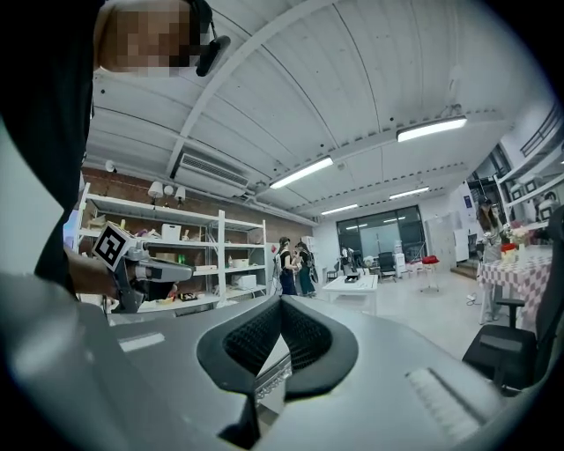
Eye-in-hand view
Q1. Range to pixel 404,187?
A1. 2.91 meters.

Q2. Given pixel 240,277 and pixel 384,181, return the one farther from the camera.
A2. Pixel 384,181.

Q3. Pick the nearer of pixel 189,260 and pixel 392,290.
A3. Pixel 189,260.

Q4. In terms of depth, which comes first from the camera: pixel 356,112 or pixel 241,240?
A4. Pixel 356,112.

Q5. How far is pixel 392,290 to pixel 384,181?
A5. 2.89 meters.

Q6. Pixel 240,277 is how far from pixel 404,187?
A6. 4.73 meters.

